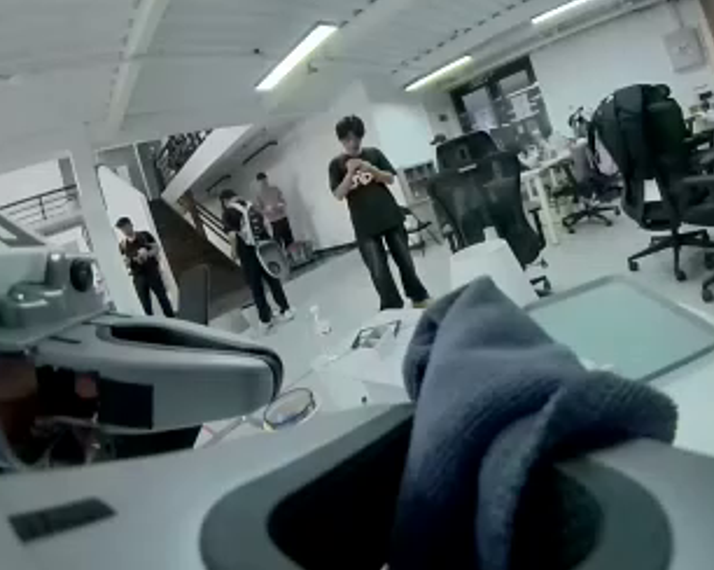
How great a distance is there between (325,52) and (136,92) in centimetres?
205.1

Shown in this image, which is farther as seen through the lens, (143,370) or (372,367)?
(372,367)

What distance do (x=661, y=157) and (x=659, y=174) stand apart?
94mm

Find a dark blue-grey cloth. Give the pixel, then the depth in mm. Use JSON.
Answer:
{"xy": [474, 431], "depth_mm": 75}

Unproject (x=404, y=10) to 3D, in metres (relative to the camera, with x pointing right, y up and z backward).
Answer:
(0.373, 2.805, -2.954)

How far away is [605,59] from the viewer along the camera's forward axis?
3.540m

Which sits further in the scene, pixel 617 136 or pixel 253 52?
pixel 253 52

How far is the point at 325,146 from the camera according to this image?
4.989 meters

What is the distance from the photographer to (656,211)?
1.465 metres

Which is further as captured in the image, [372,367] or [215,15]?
[215,15]

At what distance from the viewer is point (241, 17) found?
259.5 cm

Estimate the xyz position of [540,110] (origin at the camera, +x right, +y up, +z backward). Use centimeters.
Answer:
(253.7, 245.3, -412.7)

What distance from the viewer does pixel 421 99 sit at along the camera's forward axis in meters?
4.860

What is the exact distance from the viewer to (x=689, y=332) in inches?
14.37

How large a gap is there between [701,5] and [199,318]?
6.748m

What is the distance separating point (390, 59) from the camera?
4336mm

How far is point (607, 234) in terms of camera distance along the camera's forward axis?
8.436 feet

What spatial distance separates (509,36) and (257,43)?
341.8cm
